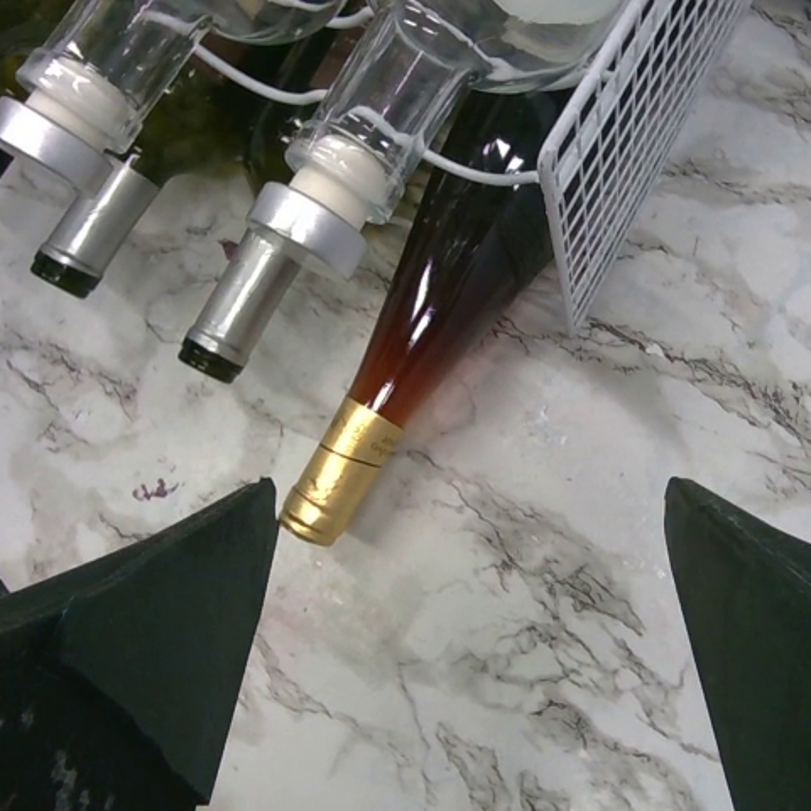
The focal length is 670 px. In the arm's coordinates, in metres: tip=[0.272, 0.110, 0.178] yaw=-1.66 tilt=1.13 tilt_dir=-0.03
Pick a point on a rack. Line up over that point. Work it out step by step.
Rack: pixel (641, 119)
Spot straight below the gripper: (530, 542)
Error right in the image ≈ 0.054 m
Error up in the image ≈ 0.149 m
Image right, in the arm's axes = (cos(yaw), sin(yaw)) = (cos(-1.66), sin(-1.66)) = (-0.089, -0.996)
Image up, in the arm's axes = (-sin(yaw), cos(yaw)) = (0.996, -0.089)
Move = error right × image right + error up × image up = 0.054 × (-0.089, -0.996) + 0.149 × (0.996, -0.089) = (0.144, -0.067) m
Target = tip + move = (0.272, 0.110) + (0.144, -0.067) = (0.416, 0.043) m
Length of the move = √(0.144² + (-0.067)²) = 0.159 m
Lined up before moving (within 0.02 m)? 0.159 ≥ 0.02, so no
